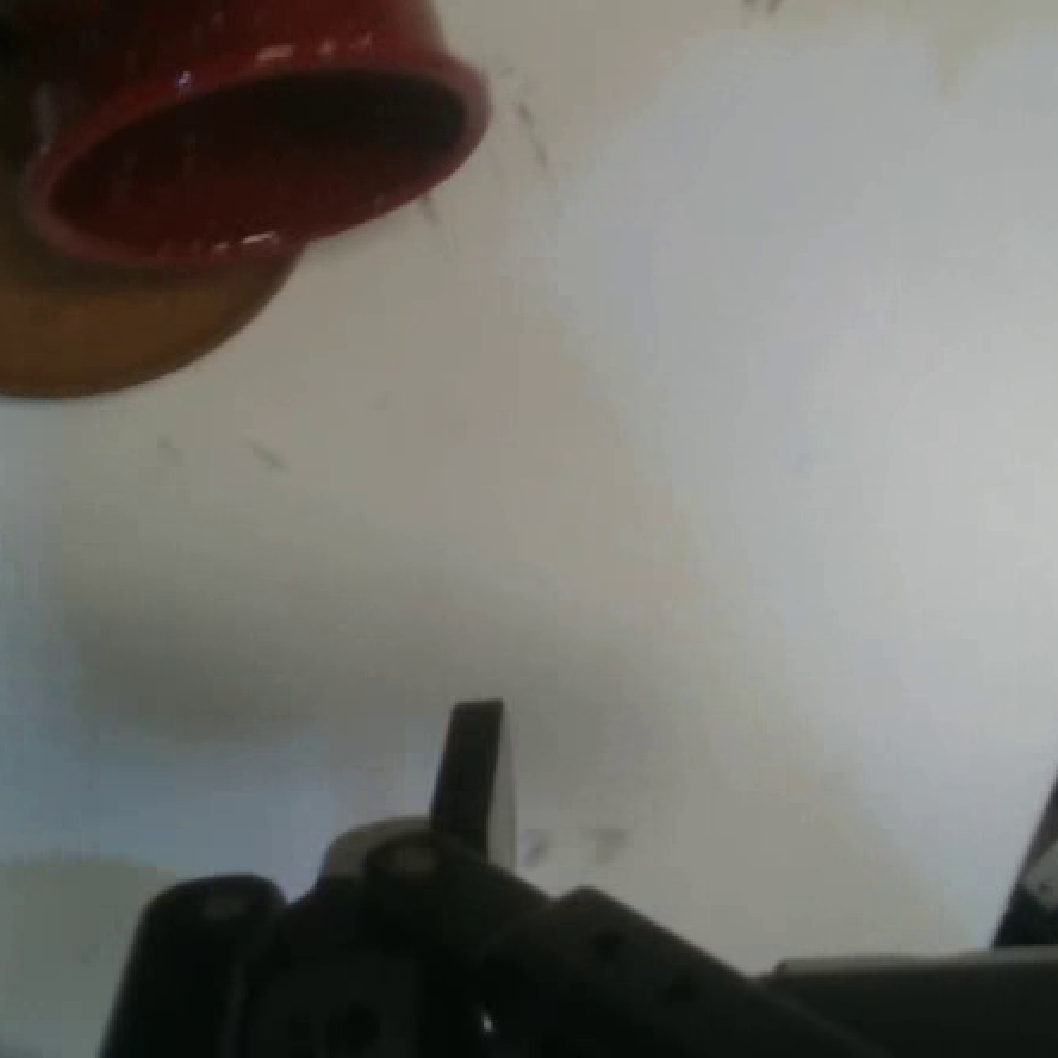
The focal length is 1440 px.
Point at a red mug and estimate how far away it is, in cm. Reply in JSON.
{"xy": [241, 103], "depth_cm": 34.6}
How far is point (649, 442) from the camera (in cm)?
39.9
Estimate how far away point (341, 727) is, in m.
0.397
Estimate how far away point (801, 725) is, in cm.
40.2
